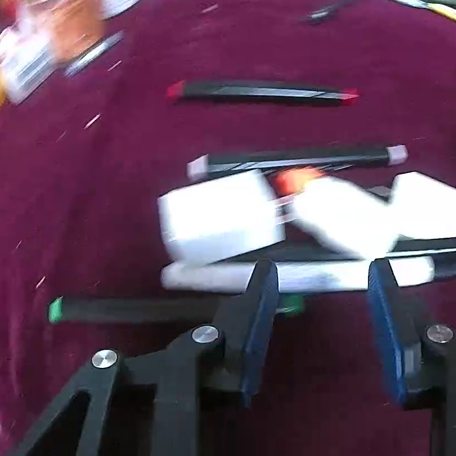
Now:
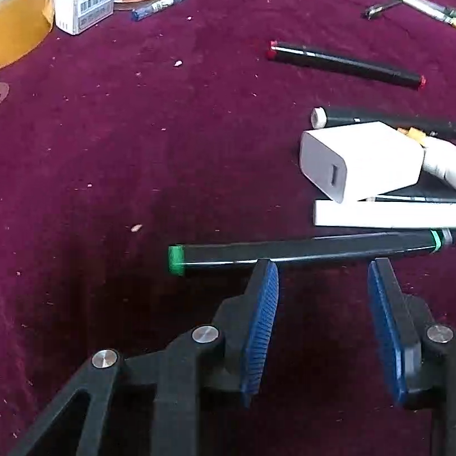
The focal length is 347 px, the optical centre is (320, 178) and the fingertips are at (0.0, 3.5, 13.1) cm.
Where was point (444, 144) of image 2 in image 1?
[337, 186]
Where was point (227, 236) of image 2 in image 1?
[106, 292]
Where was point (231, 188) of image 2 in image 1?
[116, 246]
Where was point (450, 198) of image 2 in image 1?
[319, 256]
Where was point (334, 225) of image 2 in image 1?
[182, 289]
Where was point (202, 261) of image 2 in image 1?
[74, 315]
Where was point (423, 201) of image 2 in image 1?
[282, 261]
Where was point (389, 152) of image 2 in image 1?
[237, 212]
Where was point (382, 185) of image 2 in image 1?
[231, 249]
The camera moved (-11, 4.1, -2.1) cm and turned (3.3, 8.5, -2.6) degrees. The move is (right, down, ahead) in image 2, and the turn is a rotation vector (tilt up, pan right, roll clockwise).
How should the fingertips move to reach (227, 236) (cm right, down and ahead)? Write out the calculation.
Match in image 1: (106, 292)
Lens distortion: too large to triangulate
Depth by eye ~ 16.6 cm
Right of the camera ~ -4.6 cm
Down from the camera ~ 2.9 cm
From the fingertips = (right, down, depth) - fingertips = (-4.6, 2.9, 16.6) - (0.0, 3.5, 13.1) = (-4.6, -0.6, 3.5) cm
Would closing now pinch that exact spot? no
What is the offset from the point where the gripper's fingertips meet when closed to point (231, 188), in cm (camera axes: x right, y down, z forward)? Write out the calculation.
Match in image 1: (116, 246)
Lens distortion: too large to triangulate
Depth by eye ~ 18.3 cm
Right of the camera = (x - centre x) * depth / focal length = (231 - 320) * 18.3 / 347 = -4.7 cm
Down from the camera = (y - centre y) * depth / focal length = (188 - 178) * 18.3 / 347 = 0.5 cm
From the fingertips = (right, down, depth) - fingertips = (-4.7, 0.5, 18.3) - (0.0, 3.5, 13.1) = (-4.7, -3.0, 5.2) cm
Would closing now pinch that exact spot? no
